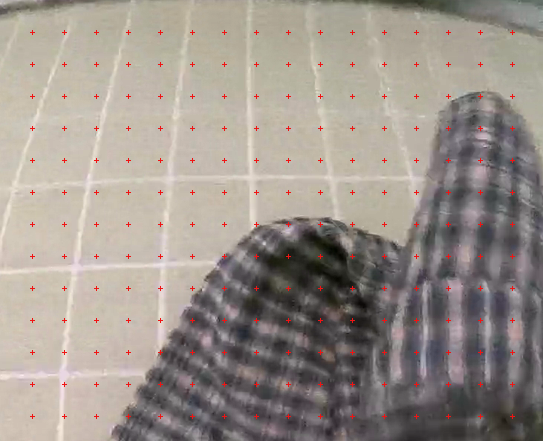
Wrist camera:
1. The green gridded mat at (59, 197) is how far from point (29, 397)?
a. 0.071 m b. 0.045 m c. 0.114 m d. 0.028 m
c. 0.114 m
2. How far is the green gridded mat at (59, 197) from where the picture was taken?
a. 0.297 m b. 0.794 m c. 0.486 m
a. 0.297 m
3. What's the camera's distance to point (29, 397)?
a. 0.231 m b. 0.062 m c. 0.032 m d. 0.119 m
a. 0.231 m
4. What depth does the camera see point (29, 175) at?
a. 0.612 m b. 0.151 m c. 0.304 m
c. 0.304 m
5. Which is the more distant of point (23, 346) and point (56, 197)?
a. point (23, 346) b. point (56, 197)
b. point (56, 197)
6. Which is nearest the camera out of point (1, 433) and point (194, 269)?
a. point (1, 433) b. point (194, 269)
a. point (1, 433)
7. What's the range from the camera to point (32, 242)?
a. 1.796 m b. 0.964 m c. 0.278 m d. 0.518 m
c. 0.278 m
